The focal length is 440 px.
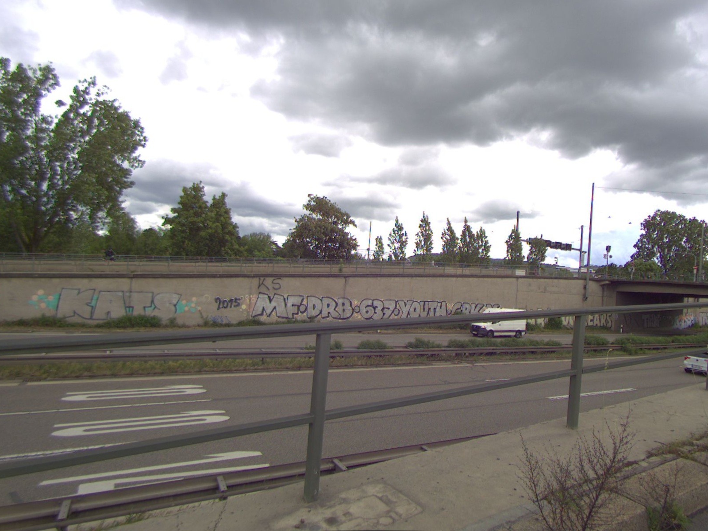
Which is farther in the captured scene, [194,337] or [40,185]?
[40,185]

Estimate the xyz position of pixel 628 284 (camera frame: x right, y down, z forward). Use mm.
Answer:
(36431, 2402, 56040)

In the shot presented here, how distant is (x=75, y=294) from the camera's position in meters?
28.7

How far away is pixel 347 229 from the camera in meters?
48.9

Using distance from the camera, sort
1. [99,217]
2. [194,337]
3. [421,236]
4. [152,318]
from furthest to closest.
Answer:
[421,236] > [99,217] > [152,318] > [194,337]

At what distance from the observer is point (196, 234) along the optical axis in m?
41.0

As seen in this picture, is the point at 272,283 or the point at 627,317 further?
the point at 627,317

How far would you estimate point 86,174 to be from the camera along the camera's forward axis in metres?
37.2

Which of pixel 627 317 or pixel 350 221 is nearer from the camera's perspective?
pixel 350 221

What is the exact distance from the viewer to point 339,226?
1860 inches

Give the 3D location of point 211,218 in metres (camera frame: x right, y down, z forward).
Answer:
(-13.03, -4.11, 40.87)

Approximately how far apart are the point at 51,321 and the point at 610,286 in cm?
6171

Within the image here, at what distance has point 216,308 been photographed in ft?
107

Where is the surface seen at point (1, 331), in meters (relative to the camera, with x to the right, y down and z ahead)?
(-18.68, 3.39, 24.17)

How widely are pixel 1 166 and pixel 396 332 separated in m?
34.0

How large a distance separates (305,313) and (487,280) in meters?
21.2

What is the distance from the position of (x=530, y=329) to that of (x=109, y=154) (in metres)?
41.0

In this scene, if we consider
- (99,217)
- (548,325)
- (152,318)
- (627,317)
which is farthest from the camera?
(627,317)

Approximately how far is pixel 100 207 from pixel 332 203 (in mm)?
21828

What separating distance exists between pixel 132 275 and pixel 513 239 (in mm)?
52003

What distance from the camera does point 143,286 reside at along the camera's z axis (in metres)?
30.4

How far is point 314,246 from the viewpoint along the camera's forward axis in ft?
161

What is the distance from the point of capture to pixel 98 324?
1133 inches
